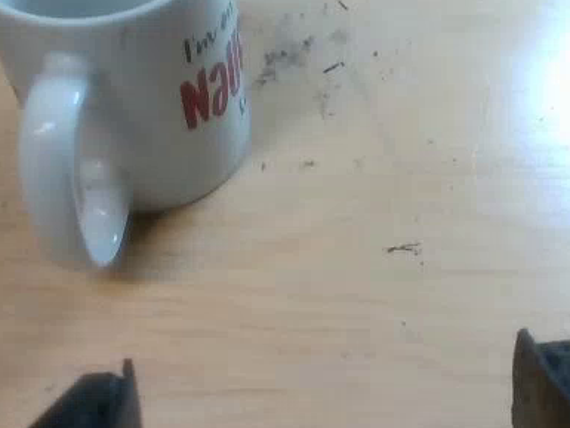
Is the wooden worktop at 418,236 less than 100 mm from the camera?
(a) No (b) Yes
(a) No
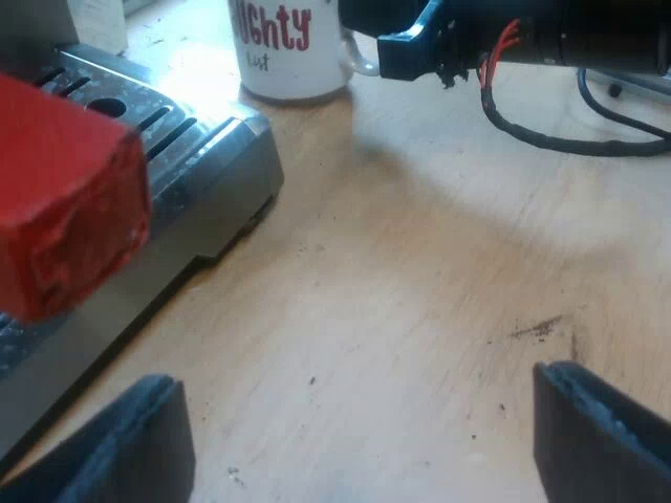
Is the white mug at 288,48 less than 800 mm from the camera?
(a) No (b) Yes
(b) Yes
